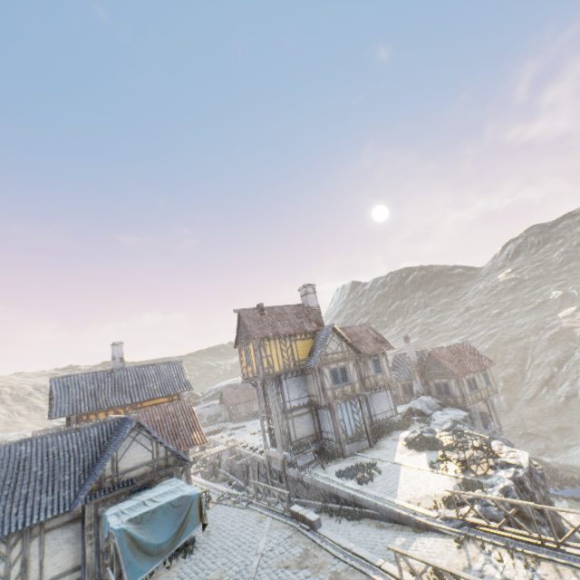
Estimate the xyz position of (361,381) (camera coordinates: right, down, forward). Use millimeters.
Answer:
(6037, 7806, 24609)

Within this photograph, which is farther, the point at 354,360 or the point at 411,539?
the point at 354,360

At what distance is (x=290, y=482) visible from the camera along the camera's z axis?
22.0m

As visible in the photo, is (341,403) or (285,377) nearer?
(341,403)

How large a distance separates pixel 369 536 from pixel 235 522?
697 cm

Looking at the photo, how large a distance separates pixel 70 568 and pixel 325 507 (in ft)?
42.4

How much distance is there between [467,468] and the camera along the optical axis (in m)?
15.9

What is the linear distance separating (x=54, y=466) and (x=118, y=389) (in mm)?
11185

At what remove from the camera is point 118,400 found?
2292 centimetres

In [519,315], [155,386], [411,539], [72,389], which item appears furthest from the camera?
[519,315]

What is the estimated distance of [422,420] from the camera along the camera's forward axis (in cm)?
2725

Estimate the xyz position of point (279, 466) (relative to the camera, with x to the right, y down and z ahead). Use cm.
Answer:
(-82, 1392, 2291)

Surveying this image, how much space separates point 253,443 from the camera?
3209cm

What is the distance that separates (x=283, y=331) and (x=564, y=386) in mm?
47017

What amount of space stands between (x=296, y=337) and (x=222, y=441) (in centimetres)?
2052

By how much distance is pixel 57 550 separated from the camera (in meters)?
11.8

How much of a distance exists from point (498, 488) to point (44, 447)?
2120 centimetres

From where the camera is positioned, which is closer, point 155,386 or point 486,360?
point 155,386

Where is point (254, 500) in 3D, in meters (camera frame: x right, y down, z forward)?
(-2.12, 12.50, 17.20)

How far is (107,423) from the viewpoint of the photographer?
15.6 metres

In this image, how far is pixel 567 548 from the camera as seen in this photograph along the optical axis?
29.8 feet

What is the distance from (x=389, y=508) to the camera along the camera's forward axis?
1364 centimetres

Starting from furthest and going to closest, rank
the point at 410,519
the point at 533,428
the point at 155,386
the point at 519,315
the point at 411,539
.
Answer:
1. the point at 519,315
2. the point at 533,428
3. the point at 155,386
4. the point at 410,519
5. the point at 411,539
